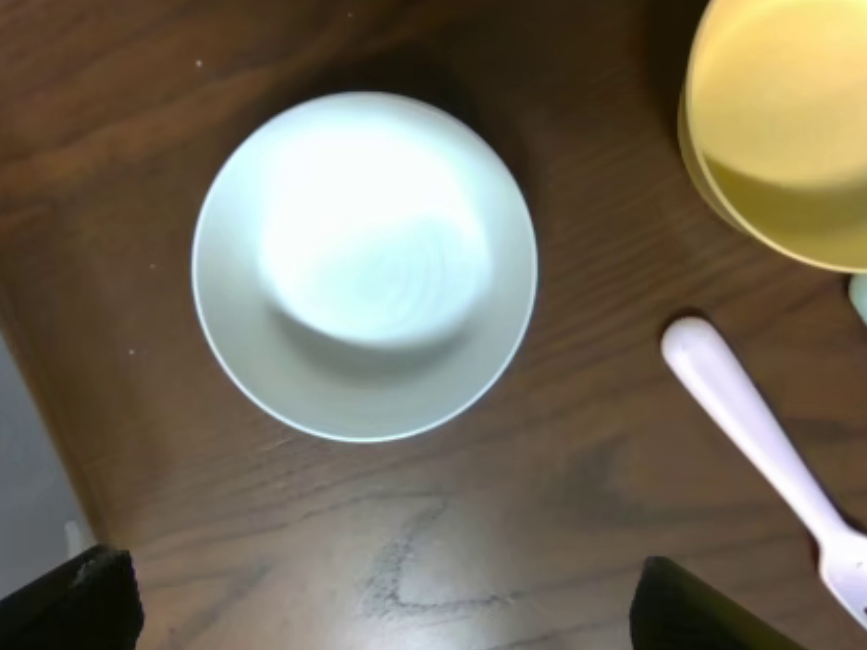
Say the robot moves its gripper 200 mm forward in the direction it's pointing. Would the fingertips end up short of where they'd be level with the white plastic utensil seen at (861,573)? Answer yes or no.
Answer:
No
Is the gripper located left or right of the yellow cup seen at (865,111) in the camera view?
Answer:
Left
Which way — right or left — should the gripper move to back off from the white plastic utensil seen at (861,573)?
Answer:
Left
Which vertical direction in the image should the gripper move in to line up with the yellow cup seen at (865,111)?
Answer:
Up
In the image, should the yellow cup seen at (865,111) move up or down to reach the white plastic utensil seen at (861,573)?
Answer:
Down
